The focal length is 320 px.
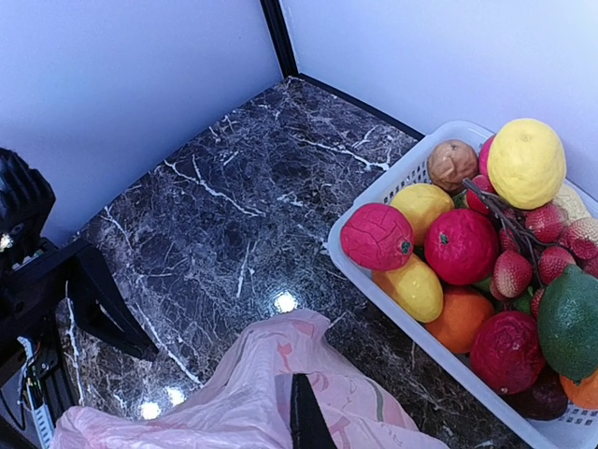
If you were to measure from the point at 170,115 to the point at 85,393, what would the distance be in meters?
0.559

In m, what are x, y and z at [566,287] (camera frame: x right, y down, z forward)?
(0.201, 0.045, 0.169)

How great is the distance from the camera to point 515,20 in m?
0.246

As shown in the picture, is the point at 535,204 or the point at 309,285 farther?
the point at 309,285

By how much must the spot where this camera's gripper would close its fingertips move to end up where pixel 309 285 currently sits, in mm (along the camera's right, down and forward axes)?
(24, 26, 312)

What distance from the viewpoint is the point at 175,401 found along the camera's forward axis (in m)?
0.355

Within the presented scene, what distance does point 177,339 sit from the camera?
1.323 ft

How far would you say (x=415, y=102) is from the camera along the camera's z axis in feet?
1.606

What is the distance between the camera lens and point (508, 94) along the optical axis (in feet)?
1.063

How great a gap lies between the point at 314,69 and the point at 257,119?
0.627 feet

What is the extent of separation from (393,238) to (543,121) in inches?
10.68

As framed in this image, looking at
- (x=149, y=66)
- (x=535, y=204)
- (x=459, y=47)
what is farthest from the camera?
(x=149, y=66)

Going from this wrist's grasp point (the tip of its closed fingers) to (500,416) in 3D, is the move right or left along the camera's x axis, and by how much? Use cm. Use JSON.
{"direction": "right", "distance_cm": 17.0}

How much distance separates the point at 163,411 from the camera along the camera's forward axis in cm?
34.8

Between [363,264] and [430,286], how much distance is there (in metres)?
0.066

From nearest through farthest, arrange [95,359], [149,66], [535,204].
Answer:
[535,204], [95,359], [149,66]

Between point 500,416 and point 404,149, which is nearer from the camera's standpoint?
point 500,416

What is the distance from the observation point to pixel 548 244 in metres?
0.225

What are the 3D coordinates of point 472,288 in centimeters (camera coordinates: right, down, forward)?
(18.6, 6.5, 28.8)

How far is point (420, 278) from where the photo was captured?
27.6cm

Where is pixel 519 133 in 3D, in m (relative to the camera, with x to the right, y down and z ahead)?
(0.187, -0.075, 0.208)

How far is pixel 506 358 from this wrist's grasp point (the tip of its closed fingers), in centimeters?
20.9

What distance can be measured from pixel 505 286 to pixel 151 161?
68.7 cm

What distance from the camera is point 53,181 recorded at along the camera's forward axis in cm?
52.9

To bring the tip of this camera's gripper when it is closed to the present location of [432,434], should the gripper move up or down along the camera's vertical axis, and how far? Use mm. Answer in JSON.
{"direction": "down", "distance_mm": 175}

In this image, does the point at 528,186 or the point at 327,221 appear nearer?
the point at 528,186

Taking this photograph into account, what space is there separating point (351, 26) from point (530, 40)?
31.4 cm
